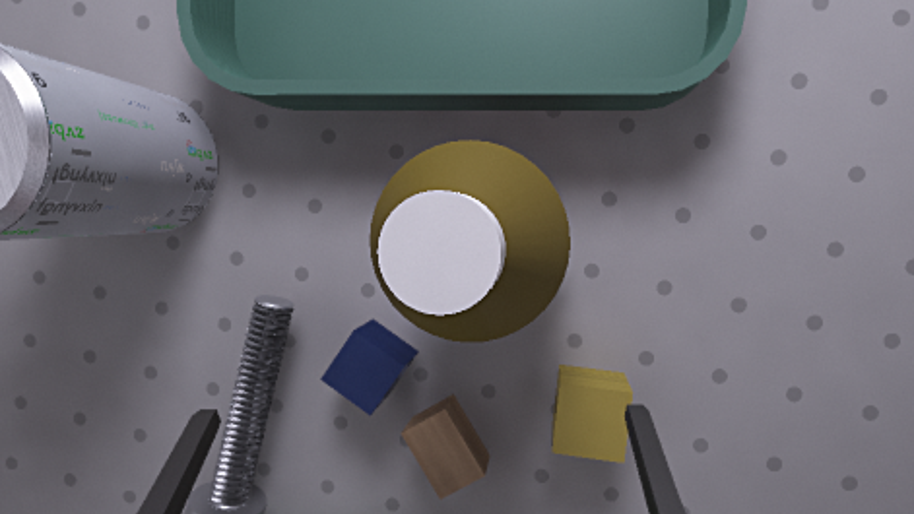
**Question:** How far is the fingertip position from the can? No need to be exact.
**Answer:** 194 mm

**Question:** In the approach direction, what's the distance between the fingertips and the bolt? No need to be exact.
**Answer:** 118 mm

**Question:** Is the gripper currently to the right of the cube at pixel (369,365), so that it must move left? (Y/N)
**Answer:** Y

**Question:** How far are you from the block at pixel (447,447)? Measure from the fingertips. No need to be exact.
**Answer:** 186 mm

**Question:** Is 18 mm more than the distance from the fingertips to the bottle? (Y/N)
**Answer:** N

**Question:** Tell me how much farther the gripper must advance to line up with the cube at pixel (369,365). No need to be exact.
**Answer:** 127 mm

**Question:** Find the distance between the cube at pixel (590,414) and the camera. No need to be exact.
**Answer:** 262 mm

